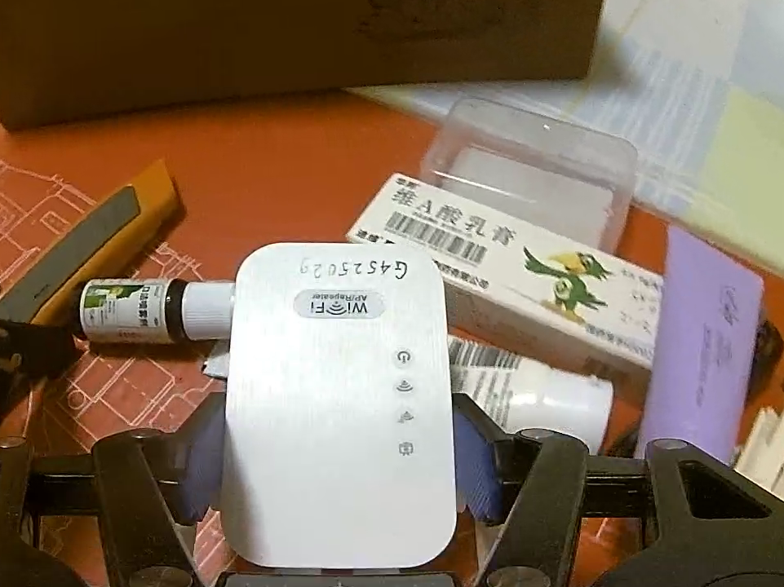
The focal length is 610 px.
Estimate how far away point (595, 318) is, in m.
0.190
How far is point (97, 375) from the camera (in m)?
0.216
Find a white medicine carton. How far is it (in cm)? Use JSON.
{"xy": [502, 268], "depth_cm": 20.6}
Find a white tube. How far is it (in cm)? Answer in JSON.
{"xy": [551, 399], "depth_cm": 17.2}
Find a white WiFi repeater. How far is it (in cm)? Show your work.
Pixel: (343, 399)
Endpoints: (226, 406), (452, 406)
Span in pixels = 452 - 226 = 226 px
Physical span: about 5.0 cm
Distance from the camera = focal length * physical span / span in pixels = 610 * 5.0 / 226 = 13.5 cm
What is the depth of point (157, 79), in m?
0.298
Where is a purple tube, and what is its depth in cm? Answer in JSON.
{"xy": [706, 333], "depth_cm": 16.3}
